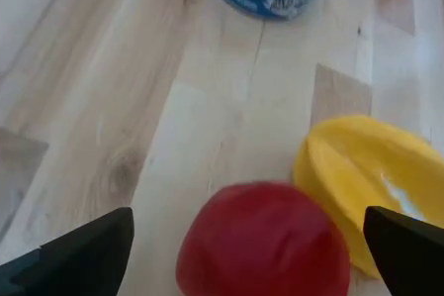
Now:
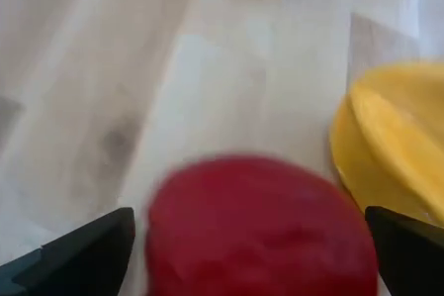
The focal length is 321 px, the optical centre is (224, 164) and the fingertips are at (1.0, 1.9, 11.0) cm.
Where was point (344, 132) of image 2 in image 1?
[303, 169]
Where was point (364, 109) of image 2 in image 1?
[316, 153]
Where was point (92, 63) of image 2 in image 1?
[103, 109]
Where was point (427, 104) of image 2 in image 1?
[361, 153]
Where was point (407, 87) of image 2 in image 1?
[347, 139]
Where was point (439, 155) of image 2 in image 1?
[370, 192]
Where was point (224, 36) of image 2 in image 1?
[210, 84]
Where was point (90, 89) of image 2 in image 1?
[101, 131]
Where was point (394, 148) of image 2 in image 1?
[336, 186]
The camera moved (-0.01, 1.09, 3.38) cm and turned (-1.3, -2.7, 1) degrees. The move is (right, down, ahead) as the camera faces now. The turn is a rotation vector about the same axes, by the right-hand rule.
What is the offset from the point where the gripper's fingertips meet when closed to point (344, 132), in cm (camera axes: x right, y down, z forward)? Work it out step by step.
In image 1: (303, 169)
Lens distortion: small
With the camera's turn undone = (303, 169) rotated by (1.3, 2.7, -1) degrees = (319, 160)
Shift in y = 160 - 132 = 28 px
Pixels from centre = 160 - 164 = -4 px
Depth = (focal length * move down - pixels from centre * move ahead) / shift = (321 * 1.09 - (-4) * 3.38) / 28 = (349.89 - (-13.52)) / 28 = 363.41 / 28 = 13.0 cm
Right of the camera = (x - centre x) * depth / focal length = (344 - 224) * 13.0 / 321 = 4.9 cm
Down from the camera = (y - centre y) * depth / focal length = (132 - 164) * 13.0 / 321 = -1.3 cm
Offset = (right, down, depth) - fingertips = (4.9, -1.3, 13.0) - (1.0, 1.9, 11.0) = (3.9, -3.2, 2.0) cm
Is that point where the fingertips would close? no
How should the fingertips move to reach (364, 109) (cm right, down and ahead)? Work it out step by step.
In image 1: (316, 153)
Lens distortion: small
With the camera's turn undone = (316, 153) rotated by (1.3, 2.7, -1) degrees = (332, 144)
Shift in y = 144 - 109 = 35 px
Pixels from centre = 144 - 164 = -20 px
Depth = (focal length * move down - pixels from centre * move ahead) / shift = (321 * 1.09 - (-20) * 3.38) / 35 = (349.89 - (-67.6)) / 35 = 417.49 / 35 = 11.9 cm
Right of the camera = (x - centre x) * depth / focal length = (364 - 224) * 11.9 / 321 = 5.2 cm
Down from the camera = (y - centre y) * depth / focal length = (109 - 164) * 11.9 / 321 = -2.0 cm
Offset = (right, down, depth) - fingertips = (5.2, -2.0, 11.9) - (1.0, 1.9, 11.0) = (4.2, -3.9, 0.9) cm
Is that point where the fingertips would close? no
